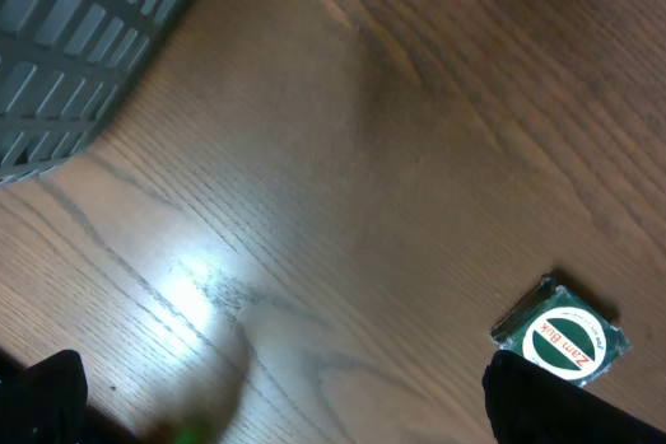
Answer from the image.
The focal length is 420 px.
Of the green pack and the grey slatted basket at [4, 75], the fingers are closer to the grey slatted basket.
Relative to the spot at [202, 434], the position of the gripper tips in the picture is higher.
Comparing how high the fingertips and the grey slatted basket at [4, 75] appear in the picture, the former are lower.
